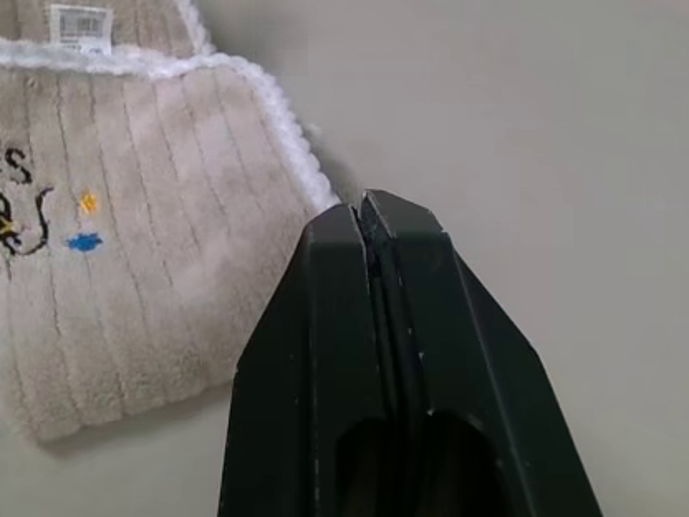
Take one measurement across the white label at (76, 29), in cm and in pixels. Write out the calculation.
True size ~ 2.3 cm
Edges: (50, 27), (110, 32)
Size in the image = sqrt((110 - 50)**2 + (32 - 27)**2) = 60 px
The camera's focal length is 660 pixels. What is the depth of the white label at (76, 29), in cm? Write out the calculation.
Depth = focal length * true size / size in the image = 660 * 2.3 / 60 = 25.3 cm
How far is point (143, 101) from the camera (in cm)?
26.0
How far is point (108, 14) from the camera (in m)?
0.269
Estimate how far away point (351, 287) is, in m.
0.071
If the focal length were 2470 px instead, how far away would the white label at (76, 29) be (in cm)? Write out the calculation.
Depth = focal length * true size / size in the image = 2470 * 2.3 / 60 = 94.7 cm
